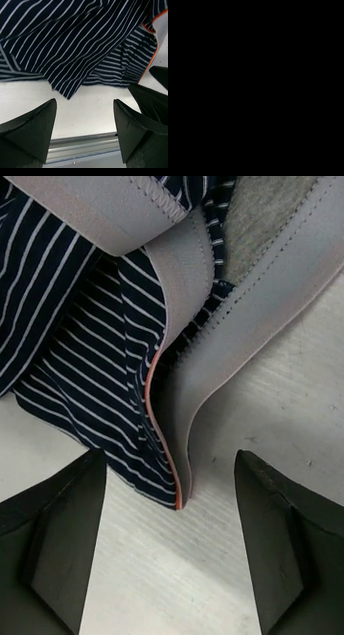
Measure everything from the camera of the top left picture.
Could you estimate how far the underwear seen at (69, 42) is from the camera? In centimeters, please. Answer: 14.2
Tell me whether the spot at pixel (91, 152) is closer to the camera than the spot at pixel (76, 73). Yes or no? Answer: No.
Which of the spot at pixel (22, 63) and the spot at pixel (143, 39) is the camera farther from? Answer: spot at pixel (143, 39)
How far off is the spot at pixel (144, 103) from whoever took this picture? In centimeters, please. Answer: 17.6
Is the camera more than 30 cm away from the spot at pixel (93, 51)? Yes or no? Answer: No.
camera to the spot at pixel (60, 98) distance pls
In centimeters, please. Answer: 21.4
